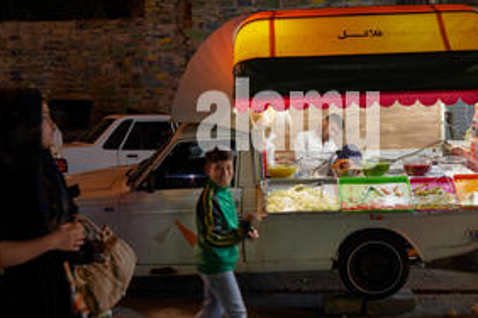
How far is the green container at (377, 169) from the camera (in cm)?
782.4
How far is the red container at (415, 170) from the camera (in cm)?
795.3
